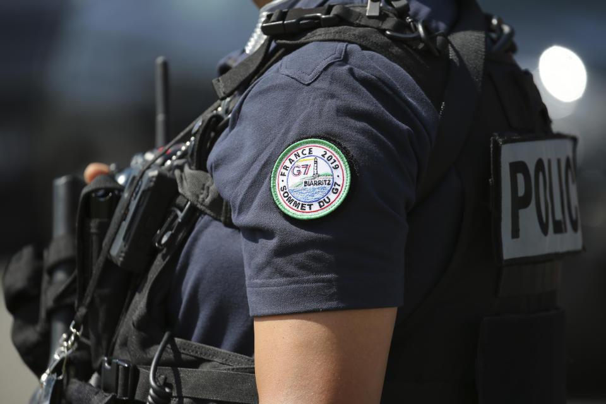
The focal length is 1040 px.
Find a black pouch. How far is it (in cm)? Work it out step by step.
Position in the image: (88, 253)
Endpoints: (98, 177), (98, 365)
Apparent size = 365 - 177 = 188 px
Physical size ≈ 21.2 cm
Depth = focal length * physical size / apparent size = 1040 * 21.2 / 188 = 117.3 cm
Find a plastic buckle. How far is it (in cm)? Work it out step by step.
Position in the image: (298, 21)
Endpoints: (261, 26), (338, 16)
Apparent size = sqrt((338 - 261)^2 + (26 - 16)^2) = 78 px
Physical size ≈ 7.3 cm
Depth = focal length * physical size / apparent size = 1040 * 7.3 / 78 = 97.3 cm
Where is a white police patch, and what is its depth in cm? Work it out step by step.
Position in the image: (536, 197)
Endpoints: (533, 136), (538, 259)
Apparent size = sqrt((538 - 533)^2 + (259 - 136)^2) = 123 px
Physical size ≈ 12.3 cm
Depth = focal length * physical size / apparent size = 1040 * 12.3 / 123 = 104.0 cm
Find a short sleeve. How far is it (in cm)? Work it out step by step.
Position in the image: (371, 199)
Endpoints: (308, 311), (344, 44)
Apparent size = sqrt((344 - 308)^2 + (311 - 44)^2) = 269 px
Physical size ≈ 23.3 cm
Depth = focal length * physical size / apparent size = 1040 * 23.3 / 269 = 90.1 cm
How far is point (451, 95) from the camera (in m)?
0.967
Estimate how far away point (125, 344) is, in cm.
108.8
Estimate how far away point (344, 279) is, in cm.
87.4
